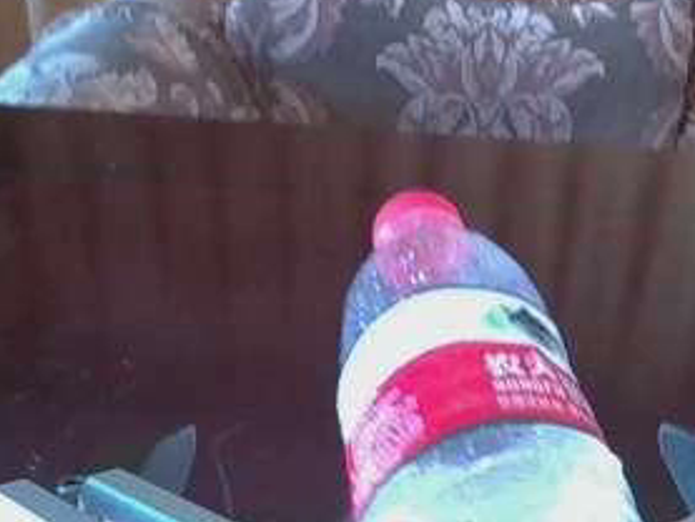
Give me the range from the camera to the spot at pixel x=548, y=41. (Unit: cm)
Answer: 137.9
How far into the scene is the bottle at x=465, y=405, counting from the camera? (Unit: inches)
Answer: 8.9
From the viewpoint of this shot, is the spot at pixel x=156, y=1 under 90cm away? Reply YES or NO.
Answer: NO.
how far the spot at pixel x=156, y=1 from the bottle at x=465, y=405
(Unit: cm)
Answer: 137.5
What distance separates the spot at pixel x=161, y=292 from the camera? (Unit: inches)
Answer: 14.8
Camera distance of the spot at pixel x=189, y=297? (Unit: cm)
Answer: 37.2
